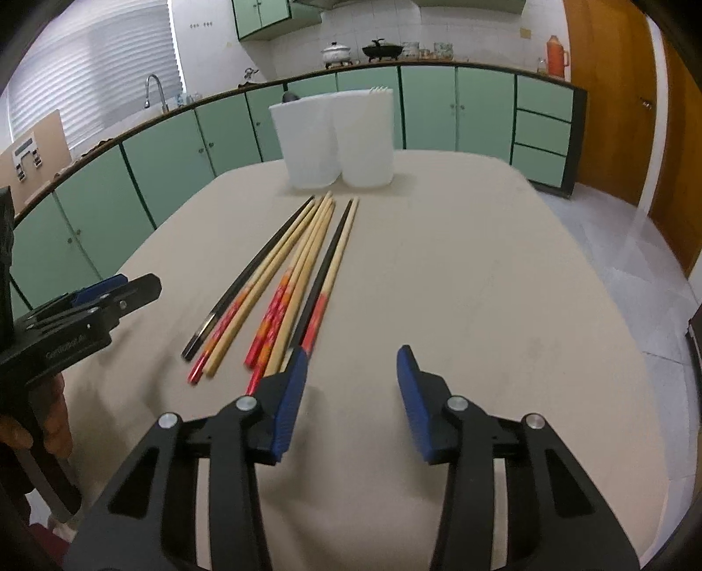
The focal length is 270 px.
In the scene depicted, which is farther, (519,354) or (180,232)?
(180,232)

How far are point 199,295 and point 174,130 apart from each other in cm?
147.8

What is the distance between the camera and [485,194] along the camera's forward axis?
28.2cm

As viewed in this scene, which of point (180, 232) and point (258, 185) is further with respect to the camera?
point (258, 185)

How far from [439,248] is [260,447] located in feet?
0.644

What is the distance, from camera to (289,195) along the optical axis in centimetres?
33.3

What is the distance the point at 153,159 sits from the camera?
1024mm

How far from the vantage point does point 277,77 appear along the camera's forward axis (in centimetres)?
207.5

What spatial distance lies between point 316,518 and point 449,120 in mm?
1835

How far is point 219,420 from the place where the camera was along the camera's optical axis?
0.224ft

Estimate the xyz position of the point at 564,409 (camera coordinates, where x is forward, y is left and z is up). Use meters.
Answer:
(0.103, -0.117, -0.067)

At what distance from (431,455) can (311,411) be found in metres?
0.081

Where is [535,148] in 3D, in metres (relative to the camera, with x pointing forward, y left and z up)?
(1.202, -1.116, 0.848)

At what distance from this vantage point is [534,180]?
1340mm

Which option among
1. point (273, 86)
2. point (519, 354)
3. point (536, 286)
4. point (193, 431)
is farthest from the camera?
point (273, 86)

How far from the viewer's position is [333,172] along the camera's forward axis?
334 millimetres

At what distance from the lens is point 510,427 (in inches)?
2.70
